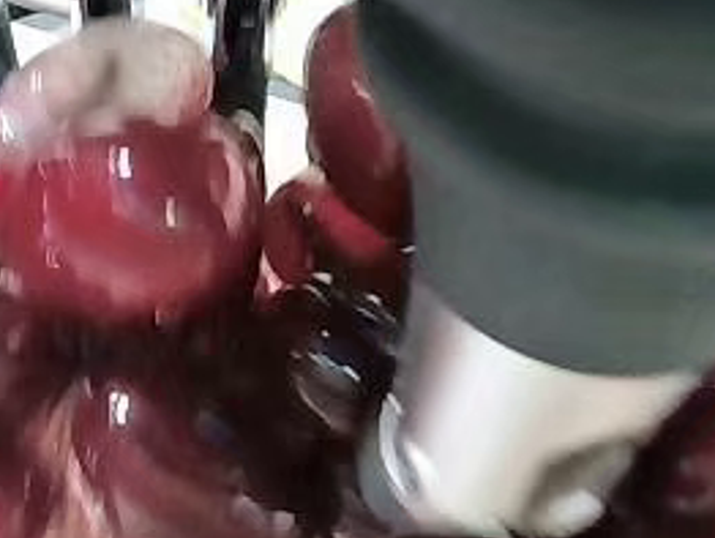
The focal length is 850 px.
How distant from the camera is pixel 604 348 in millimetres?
67

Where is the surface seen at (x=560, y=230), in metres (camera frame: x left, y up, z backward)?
(-0.013, 0.002, -0.061)

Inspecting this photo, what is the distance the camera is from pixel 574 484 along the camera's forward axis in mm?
86

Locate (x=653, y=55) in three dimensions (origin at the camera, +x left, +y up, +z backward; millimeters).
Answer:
(-17, 13, -57)

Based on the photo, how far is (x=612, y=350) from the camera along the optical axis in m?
0.067

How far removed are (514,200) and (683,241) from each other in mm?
10

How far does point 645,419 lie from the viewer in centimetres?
7.5

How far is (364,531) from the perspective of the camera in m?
0.107

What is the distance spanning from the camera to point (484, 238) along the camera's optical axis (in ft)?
0.211

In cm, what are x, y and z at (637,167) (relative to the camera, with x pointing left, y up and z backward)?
(-1.7, 0.6, -6.0)

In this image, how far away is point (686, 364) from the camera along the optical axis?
2.69 inches

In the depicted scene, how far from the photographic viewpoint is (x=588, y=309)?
65 millimetres

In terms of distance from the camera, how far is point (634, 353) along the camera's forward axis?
0.067 meters
